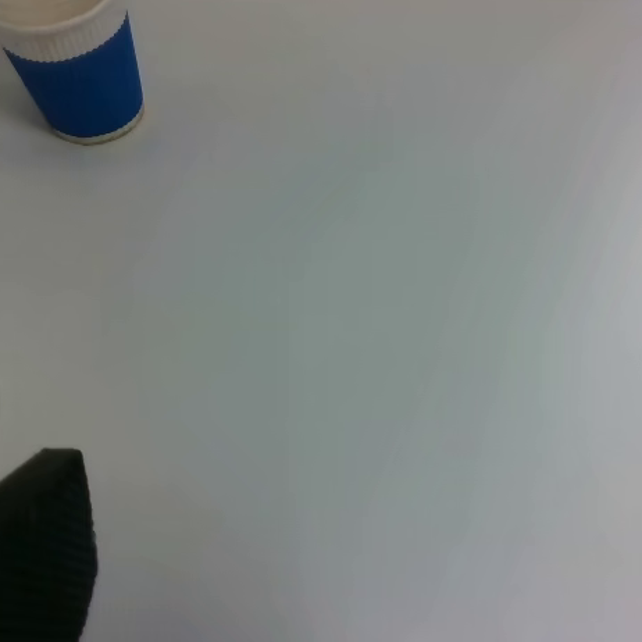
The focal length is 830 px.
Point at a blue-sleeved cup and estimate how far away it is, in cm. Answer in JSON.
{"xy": [60, 27], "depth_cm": 41.0}
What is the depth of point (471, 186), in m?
0.464
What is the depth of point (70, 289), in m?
0.429
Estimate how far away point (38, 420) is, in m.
0.386
